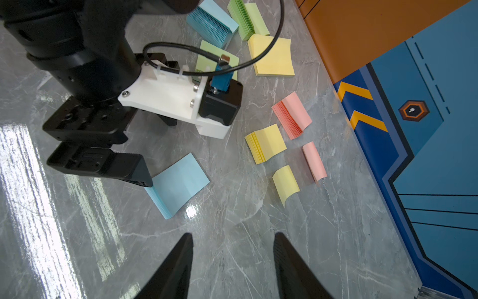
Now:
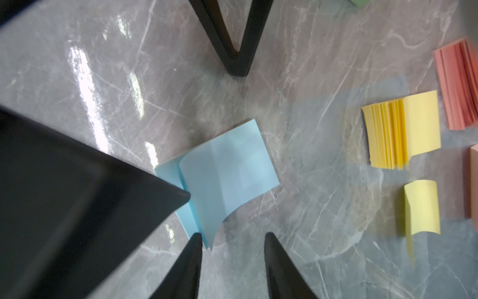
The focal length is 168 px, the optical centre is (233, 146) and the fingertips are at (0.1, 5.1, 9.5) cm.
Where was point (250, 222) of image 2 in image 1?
[199, 207]
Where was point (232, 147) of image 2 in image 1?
[181, 168]
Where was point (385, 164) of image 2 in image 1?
[261, 161]
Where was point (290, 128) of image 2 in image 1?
[211, 154]
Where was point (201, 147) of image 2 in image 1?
[165, 171]
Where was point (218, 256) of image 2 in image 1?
[183, 231]
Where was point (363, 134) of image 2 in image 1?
[248, 149]
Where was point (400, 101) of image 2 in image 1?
[260, 130]
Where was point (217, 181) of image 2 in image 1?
[176, 186]
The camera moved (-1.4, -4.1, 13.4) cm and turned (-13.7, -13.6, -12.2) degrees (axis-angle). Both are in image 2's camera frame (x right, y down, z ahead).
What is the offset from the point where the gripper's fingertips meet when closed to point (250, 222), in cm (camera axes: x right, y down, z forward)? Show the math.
In image 1: (199, 207)
Lens distortion: small
With the camera's turn undone = (199, 207) rotated by (13.7, 13.6, 12.2) degrees = (233, 160)
Shift in y = 160 − 222 = -62 px
Pixels from centre = 160 − 146 = 14 px
Depth = (focal length × move down − pixels from centre × move ahead) / shift = (168 × (-4.1) − 14 × 13.4) / (-62) = (-688.8 − 187.6) / (-62) = -876.4 / (-62) = 14.1 cm
Right of the camera ≈ 1.4 cm
Down from the camera ≈ 6.0 cm
From the fingertips = (right, down, depth) − fingertips = (1.4, 6.0, 14.1) − (0.1, 5.1, 9.5) = (1.3, 0.9, 4.6) cm
Between the fingers? no
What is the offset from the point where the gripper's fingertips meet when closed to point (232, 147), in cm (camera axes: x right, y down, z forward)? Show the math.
In image 1: (181, 168)
Lens distortion: small, but non-square pixels can throw off triangulation
Estimated depth ≈ 12.4 cm
Right of the camera = (x − centre x) × depth / focal length = (232 − 233) × 12.4 / 168 = -0.1 cm
Down from the camera = (y − centre y) × depth / focal length = (147 − 146) × 12.4 / 168 = 0.1 cm
From the fingertips = (right, down, depth) − fingertips = (-0.1, 0.1, 12.4) − (0.1, 5.1, 9.5) = (-0.2, -5.0, 2.9) cm
Between the fingers? no
